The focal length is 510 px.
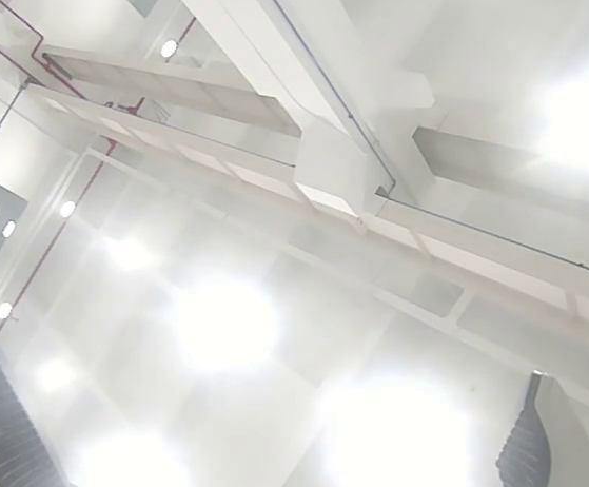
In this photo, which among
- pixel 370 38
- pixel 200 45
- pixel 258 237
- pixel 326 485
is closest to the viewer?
pixel 326 485

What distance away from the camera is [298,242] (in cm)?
701.2

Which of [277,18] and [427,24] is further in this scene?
[427,24]

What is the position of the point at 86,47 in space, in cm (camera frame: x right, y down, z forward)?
(-333.1, -309.9, 864.3)

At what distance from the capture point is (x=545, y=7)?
4705 millimetres

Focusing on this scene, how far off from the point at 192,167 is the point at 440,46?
428.1cm

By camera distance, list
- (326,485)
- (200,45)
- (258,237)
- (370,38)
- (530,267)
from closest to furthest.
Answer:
(530,267) < (326,485) < (370,38) < (258,237) < (200,45)

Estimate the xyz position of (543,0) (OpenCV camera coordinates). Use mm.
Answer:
(2104, -2034, 4716)

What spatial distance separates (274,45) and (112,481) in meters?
5.567

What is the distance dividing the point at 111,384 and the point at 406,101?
17.367 feet

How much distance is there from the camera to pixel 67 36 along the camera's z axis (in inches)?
338.22

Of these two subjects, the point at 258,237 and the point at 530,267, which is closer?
the point at 530,267

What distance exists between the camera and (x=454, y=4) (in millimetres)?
5336

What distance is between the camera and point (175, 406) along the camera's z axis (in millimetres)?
6440

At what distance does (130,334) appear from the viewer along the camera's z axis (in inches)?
283.36

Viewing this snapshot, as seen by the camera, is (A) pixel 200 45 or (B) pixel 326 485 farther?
(A) pixel 200 45

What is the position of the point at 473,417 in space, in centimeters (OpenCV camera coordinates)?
(195.2, 185.7, 523.7)

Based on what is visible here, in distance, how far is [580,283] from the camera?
4.228 metres

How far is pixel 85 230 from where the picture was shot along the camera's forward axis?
848.3 centimetres

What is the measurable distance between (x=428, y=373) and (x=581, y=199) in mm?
2288

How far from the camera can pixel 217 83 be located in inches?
286.45

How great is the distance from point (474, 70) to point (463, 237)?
1.588 meters

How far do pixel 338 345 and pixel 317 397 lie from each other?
0.691m
